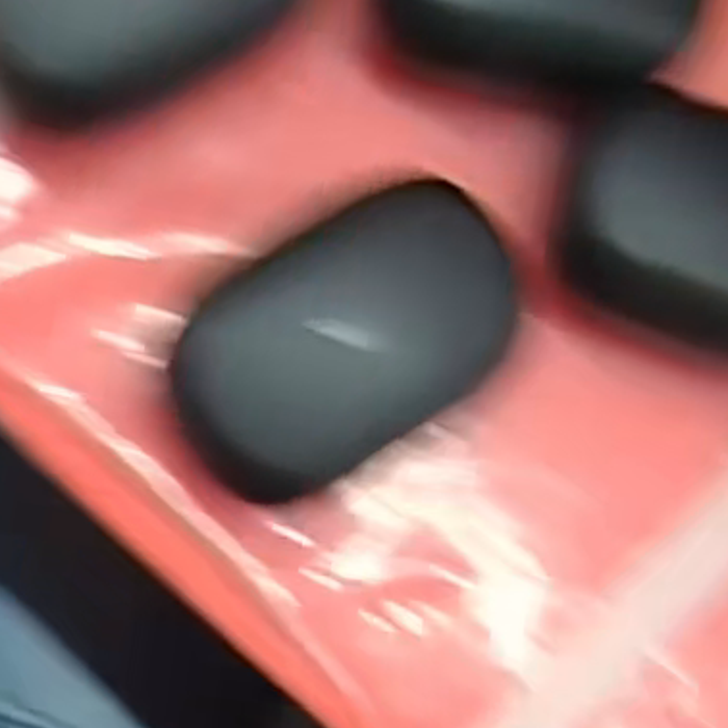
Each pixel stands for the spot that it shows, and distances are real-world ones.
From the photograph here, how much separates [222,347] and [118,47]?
72mm

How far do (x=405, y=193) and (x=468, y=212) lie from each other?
15mm

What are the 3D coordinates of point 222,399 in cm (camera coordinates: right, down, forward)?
(-3.1, 0.8, 27.4)

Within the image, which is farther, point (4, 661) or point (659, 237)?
point (4, 661)

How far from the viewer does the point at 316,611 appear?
295mm

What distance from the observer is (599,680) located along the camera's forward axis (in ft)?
1.017

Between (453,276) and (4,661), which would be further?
(4,661)

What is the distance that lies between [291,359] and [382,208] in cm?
4.1

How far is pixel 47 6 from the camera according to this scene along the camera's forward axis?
27.1cm

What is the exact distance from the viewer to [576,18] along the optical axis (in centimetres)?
31.3

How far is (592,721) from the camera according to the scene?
0.309m

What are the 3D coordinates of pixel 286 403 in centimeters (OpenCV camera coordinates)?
(-1.7, 0.9, 27.6)

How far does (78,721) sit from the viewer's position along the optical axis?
16.77 inches

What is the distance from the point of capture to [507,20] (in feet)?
1.008

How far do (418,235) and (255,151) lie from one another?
0.051m

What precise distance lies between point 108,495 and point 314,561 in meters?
0.052

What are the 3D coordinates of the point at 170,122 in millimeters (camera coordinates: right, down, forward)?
(-47, -58, 300)

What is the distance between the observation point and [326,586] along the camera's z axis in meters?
0.295

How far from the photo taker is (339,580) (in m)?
0.296
